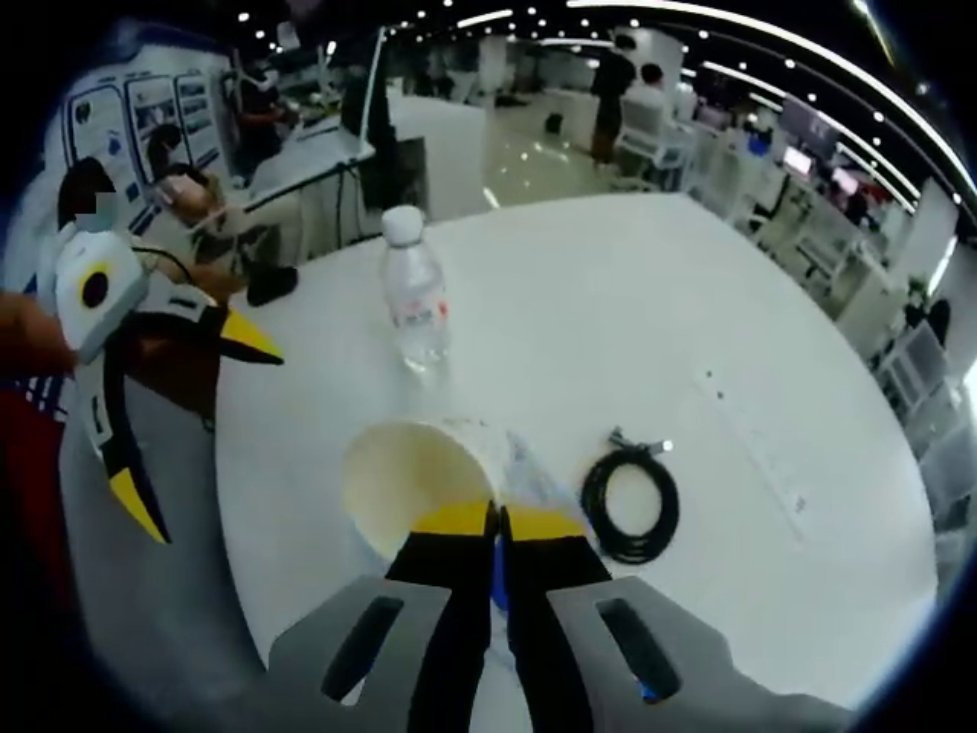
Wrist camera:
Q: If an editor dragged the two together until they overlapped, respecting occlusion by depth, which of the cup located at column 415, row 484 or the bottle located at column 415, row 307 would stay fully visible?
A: the cup
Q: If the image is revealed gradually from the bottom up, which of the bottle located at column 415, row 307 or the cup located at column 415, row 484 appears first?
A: the cup
